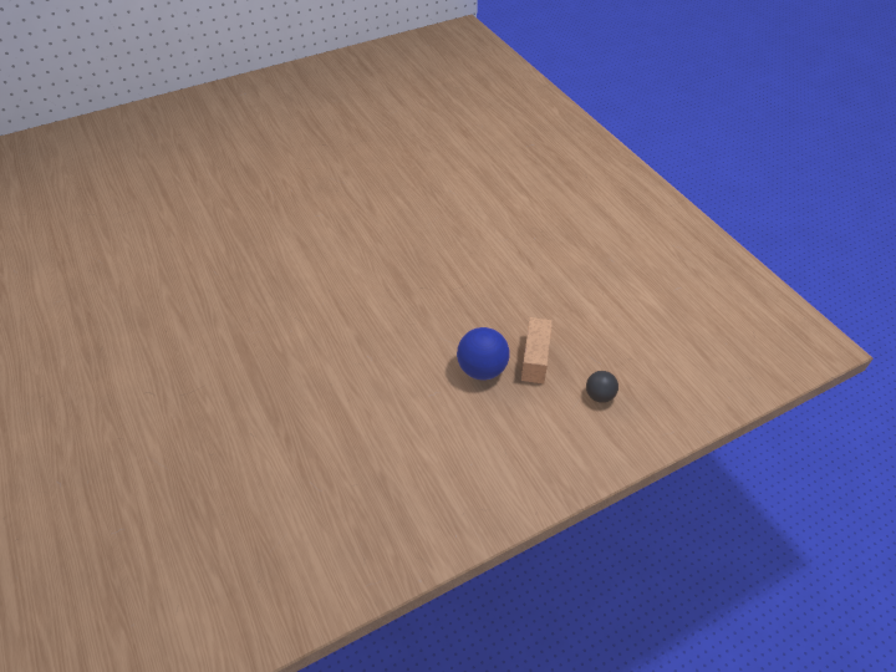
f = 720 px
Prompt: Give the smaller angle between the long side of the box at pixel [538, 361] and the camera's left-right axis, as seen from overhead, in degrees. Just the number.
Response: 80

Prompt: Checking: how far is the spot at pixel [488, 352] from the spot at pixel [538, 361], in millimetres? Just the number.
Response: 66

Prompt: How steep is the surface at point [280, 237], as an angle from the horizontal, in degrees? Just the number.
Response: 0

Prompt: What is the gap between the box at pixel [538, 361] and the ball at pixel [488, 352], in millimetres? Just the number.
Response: 18

